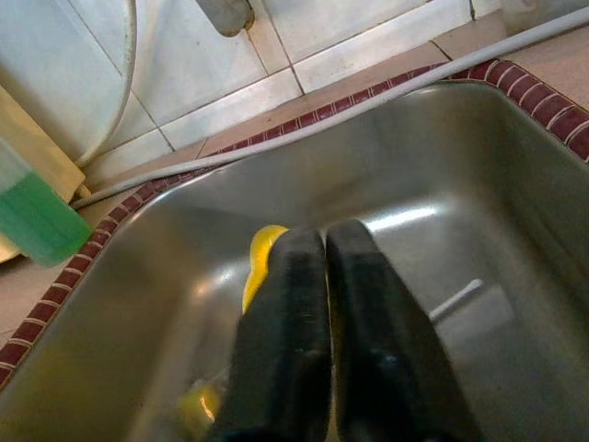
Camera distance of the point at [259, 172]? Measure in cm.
Approximately 39.9 cm.
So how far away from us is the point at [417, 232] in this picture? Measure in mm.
Approximately 399 mm.
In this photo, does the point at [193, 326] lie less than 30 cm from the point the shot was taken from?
No.
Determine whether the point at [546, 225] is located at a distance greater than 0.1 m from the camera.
Yes.
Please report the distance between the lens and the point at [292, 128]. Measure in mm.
Approximately 382 mm.
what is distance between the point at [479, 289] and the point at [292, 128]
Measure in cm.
Approximately 23.3 cm.
